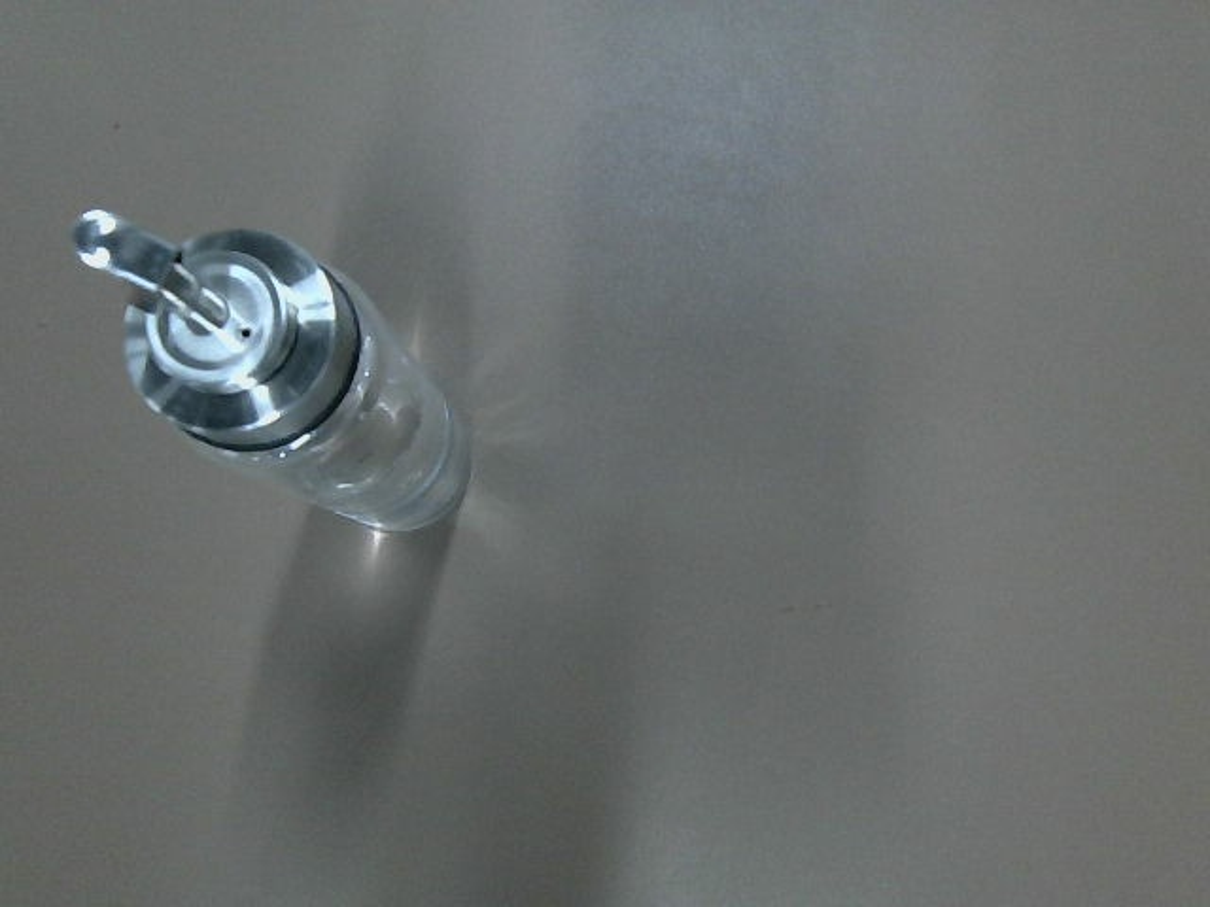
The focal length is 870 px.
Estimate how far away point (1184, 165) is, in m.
0.38
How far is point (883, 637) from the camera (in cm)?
35.3
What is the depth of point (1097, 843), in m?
0.34
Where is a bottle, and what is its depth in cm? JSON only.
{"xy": [258, 348], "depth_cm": 20.0}
